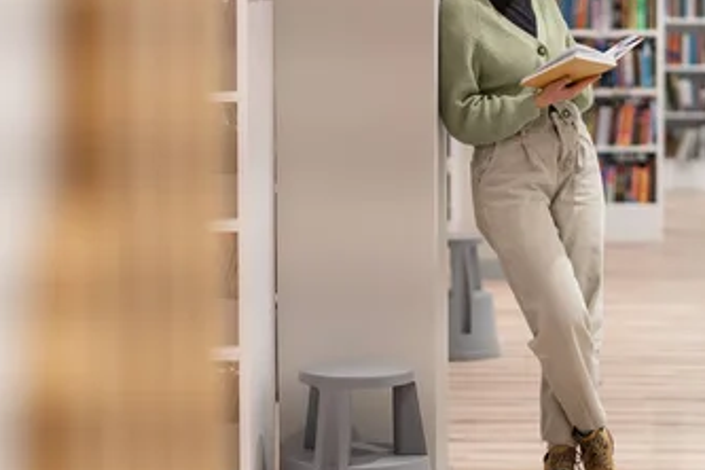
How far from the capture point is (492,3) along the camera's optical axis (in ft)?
17.3

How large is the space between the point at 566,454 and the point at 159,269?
4447mm

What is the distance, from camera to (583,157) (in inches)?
206

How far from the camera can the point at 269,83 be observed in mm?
5060

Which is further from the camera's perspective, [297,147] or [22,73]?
[297,147]

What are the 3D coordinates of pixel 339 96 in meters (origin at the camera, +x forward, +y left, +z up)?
(5.08, 0.03, 0.33)

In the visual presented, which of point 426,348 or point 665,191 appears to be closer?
point 426,348

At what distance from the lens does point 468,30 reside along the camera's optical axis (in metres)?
5.14

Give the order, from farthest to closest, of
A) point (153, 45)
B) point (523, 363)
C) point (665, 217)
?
point (665, 217), point (523, 363), point (153, 45)

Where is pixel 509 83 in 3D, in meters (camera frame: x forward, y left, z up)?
(5.18, -0.38, 0.37)

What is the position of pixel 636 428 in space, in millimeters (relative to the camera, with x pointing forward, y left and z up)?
(6634, -892, -610)

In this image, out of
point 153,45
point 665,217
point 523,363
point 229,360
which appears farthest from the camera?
point 665,217

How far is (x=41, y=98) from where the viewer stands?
0.92 m

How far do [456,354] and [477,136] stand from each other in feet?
10.4

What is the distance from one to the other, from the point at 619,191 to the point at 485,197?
744 centimetres

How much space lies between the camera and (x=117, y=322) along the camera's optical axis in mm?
911

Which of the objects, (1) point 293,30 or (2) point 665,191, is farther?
(2) point 665,191

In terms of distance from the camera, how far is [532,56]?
204 inches

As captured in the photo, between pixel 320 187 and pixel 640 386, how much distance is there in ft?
8.81

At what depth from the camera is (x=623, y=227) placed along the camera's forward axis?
12.4m

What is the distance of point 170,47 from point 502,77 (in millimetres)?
4297

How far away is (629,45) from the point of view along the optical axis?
16.6 ft

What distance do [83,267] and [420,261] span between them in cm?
420
